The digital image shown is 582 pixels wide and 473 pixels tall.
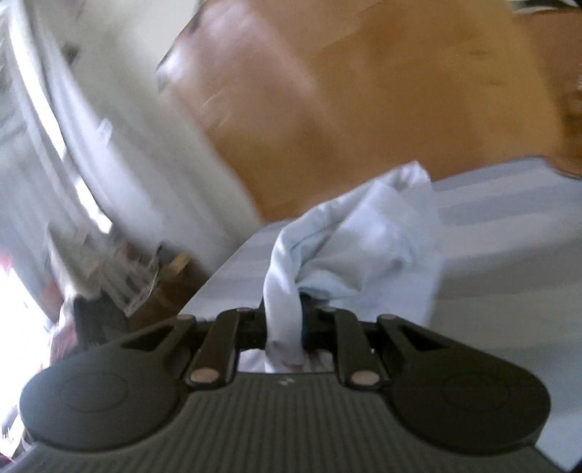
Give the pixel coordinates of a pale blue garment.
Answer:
(349, 240)

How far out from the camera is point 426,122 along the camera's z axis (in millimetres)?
403

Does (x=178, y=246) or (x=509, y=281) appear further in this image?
(x=178, y=246)

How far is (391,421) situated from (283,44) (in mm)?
547

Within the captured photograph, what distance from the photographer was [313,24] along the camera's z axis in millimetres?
374

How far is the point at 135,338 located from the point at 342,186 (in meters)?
0.549

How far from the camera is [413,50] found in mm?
334

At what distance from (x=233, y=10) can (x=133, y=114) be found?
1.656 feet

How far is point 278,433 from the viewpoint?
0.127ft

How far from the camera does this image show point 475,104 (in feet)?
1.090

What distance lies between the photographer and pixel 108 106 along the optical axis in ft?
2.178

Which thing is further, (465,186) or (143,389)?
(465,186)

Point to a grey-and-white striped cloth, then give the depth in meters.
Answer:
[509,233], 0.232 meters

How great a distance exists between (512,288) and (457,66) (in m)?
0.353

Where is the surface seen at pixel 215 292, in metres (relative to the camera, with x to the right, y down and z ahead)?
(-0.160, 0.143, 0.600)

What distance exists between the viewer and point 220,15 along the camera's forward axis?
41.8 cm

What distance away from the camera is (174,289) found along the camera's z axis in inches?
31.06

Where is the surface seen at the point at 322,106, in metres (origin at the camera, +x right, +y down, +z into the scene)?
(0.074, -0.240, 0.479)

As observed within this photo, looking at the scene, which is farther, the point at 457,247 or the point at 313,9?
the point at 313,9
